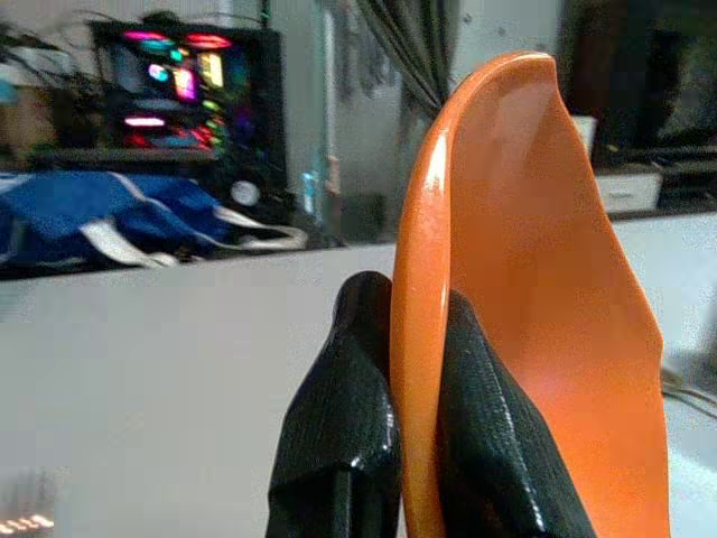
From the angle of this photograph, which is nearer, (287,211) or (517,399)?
(517,399)

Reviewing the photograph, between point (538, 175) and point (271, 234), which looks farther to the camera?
point (271, 234)

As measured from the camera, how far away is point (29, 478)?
0.277 meters

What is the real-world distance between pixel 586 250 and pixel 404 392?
0.148m

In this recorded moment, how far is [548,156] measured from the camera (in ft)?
0.494

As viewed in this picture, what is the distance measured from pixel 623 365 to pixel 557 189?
89mm

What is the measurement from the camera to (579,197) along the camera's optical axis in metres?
0.166

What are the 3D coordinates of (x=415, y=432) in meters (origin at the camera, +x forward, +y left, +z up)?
(0.061, -0.007, -0.022)

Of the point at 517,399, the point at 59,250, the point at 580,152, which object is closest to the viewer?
the point at 517,399

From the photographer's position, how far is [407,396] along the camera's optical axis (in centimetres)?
6.2

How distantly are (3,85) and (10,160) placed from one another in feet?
0.455

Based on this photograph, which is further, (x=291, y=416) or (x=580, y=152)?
(x=580, y=152)

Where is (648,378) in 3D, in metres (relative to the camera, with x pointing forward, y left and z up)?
(0.194, -0.123, -0.048)

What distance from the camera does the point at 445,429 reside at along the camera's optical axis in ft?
0.199

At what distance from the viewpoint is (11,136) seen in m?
0.896

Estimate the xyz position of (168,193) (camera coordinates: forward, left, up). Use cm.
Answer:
(78.3, 33.4, 12.7)

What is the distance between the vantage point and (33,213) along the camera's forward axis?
2.154 ft

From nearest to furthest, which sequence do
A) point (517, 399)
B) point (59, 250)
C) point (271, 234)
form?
point (517, 399) < point (59, 250) < point (271, 234)

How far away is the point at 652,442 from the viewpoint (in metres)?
0.185

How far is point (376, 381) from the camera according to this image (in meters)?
0.062

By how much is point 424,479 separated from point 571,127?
12.6 centimetres
